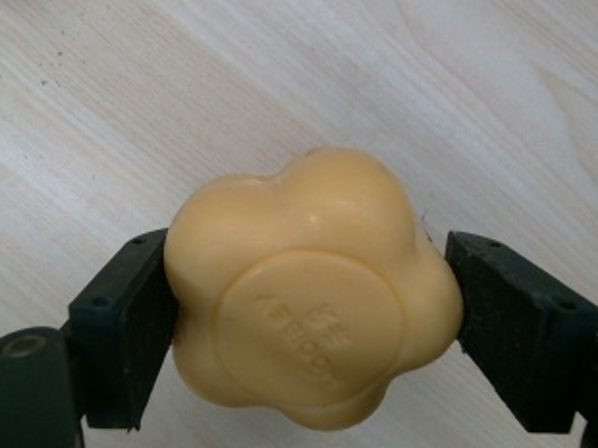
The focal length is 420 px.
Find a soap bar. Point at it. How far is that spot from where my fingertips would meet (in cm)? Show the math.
Where the fingertips would meet: at (306, 263), depth ≈ 11.2 cm
Soap bar: at (311, 280), depth ≈ 7.3 cm
Forward = object depth - fingertip depth = 7.3 - 11.2 = -3.9 cm
Right of the fingertips ≈ -0.2 cm
Down from the fingertips ≈ 0.0 cm
Total distance = sqrt(forward^2 + right^2 + down^2) = sqrt((-3.9)^2 + (-0.2)^2 + 0.0^2) = 3.9 cm
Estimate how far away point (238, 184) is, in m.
0.080
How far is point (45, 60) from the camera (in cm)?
15.2
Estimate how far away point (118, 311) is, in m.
0.066
